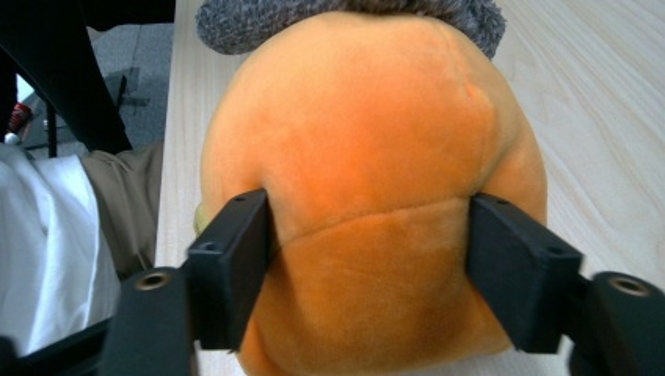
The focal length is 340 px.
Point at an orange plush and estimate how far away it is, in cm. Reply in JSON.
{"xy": [370, 124], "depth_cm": 8.2}
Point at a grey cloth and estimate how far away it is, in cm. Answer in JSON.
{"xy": [236, 22], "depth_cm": 13.8}
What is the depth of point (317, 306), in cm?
8.5
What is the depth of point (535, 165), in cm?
9.4
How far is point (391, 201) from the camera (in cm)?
8.2
